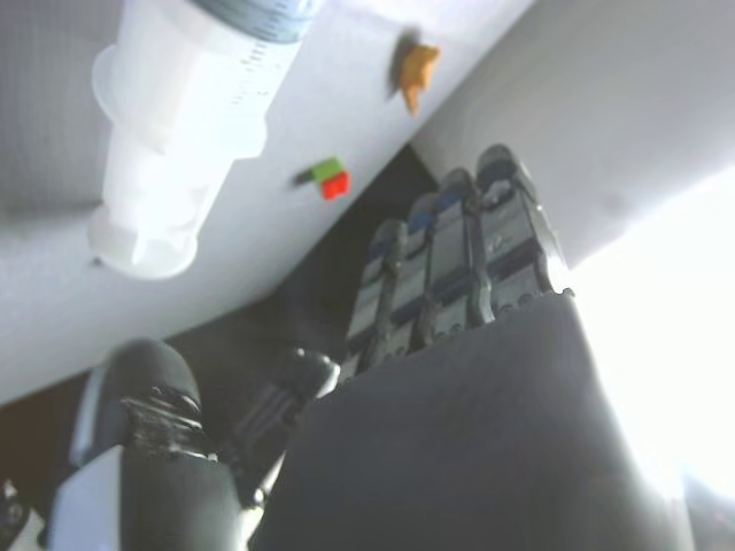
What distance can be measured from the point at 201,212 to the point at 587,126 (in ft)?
1.644

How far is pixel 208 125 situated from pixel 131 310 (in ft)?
1.310

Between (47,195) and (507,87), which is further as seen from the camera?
(507,87)

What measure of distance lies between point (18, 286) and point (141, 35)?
0.270m

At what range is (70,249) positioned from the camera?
29.2 centimetres

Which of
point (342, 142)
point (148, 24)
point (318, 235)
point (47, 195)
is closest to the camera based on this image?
point (148, 24)

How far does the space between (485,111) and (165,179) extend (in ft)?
1.637

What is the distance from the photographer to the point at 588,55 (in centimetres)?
46.1

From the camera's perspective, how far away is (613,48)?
44.3 cm

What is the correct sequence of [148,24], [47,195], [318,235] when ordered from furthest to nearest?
[318,235], [47,195], [148,24]

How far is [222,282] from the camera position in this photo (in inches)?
22.78

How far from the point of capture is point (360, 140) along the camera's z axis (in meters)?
0.426

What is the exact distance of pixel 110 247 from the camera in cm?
25.4

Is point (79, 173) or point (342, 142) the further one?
point (342, 142)

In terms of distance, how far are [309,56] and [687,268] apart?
0.574 metres

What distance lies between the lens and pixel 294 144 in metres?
0.348

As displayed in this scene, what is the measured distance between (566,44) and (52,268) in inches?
23.72

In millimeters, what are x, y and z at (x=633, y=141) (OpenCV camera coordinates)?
(320, -189, 485)

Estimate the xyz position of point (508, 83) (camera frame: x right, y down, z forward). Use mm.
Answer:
(169, -288, 529)

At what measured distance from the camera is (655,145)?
18.64 inches

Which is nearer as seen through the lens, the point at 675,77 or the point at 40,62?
the point at 40,62

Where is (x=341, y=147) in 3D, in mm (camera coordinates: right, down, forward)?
(-53, -154, 414)

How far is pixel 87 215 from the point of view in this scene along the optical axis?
0.268 meters
